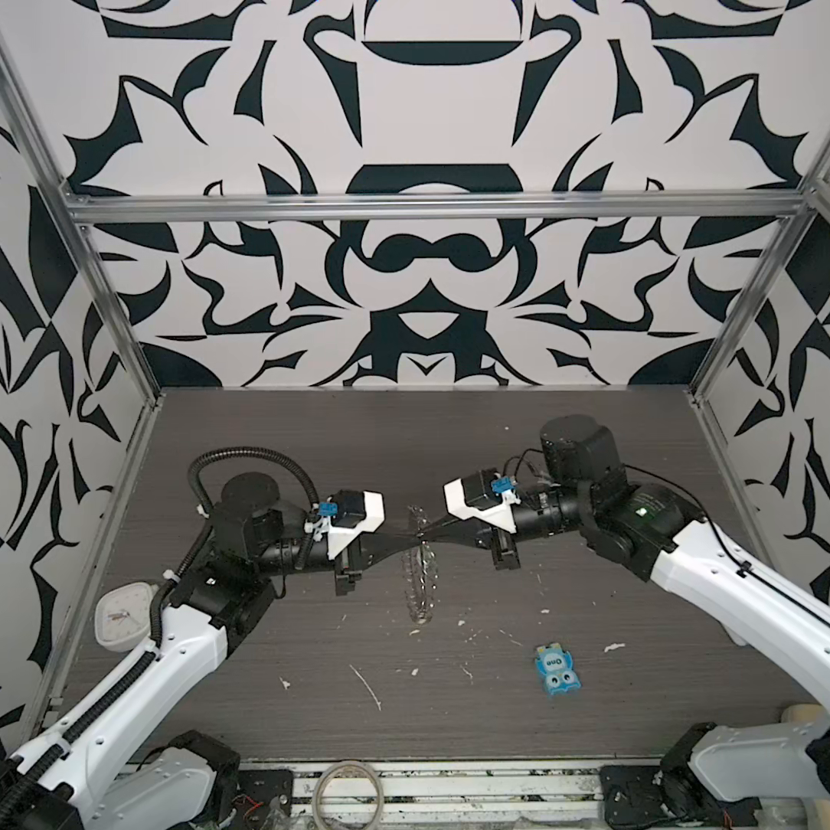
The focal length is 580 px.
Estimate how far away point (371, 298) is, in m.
1.103
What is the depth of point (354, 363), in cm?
122.3
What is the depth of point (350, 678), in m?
0.861
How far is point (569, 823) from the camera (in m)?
0.738
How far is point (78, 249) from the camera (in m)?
0.989
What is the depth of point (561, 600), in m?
0.937
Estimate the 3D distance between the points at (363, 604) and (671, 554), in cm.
54.1
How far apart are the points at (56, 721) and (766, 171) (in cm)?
117.4
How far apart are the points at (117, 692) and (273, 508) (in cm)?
20.2
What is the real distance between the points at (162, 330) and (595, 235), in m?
0.831
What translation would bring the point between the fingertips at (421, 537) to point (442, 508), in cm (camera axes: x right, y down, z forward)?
1.8, -4.3, -9.4
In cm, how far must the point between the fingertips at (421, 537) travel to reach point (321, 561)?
11.5
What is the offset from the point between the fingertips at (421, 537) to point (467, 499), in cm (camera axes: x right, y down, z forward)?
4.0, -5.2, -10.6
